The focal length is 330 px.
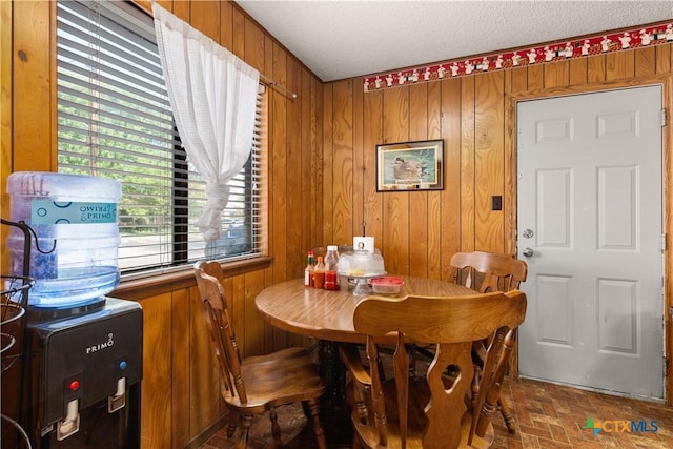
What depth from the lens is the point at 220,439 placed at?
1.78 metres

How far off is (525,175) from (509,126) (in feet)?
1.27

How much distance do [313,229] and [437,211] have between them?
1.08m

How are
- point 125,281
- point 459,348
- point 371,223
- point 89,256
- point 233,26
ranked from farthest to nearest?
point 371,223 > point 233,26 > point 125,281 > point 89,256 > point 459,348

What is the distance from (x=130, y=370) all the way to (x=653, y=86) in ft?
10.6

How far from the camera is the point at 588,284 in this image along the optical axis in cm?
234

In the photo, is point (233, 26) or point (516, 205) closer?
point (233, 26)

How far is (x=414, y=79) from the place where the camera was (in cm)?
278

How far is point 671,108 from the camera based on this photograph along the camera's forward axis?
6.99 ft

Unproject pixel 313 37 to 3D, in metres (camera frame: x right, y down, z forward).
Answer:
(-0.16, -1.32, 2.33)

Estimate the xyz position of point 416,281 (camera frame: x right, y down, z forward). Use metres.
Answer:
(0.51, 0.36, 2.11)

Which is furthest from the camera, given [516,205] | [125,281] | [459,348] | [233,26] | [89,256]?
[516,205]

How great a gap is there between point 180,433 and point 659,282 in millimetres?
3004

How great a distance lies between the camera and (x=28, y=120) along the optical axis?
1.07 m

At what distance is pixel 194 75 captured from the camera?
162cm

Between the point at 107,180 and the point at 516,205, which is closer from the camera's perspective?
the point at 107,180

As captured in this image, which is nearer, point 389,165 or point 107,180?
point 107,180

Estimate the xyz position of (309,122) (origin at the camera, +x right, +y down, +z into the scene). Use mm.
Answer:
(-233, -887, 2881)

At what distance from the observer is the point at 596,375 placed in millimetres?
2314

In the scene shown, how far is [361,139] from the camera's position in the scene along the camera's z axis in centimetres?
298

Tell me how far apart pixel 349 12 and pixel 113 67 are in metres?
1.37

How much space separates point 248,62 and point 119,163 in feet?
3.59

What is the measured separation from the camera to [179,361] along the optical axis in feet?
5.27
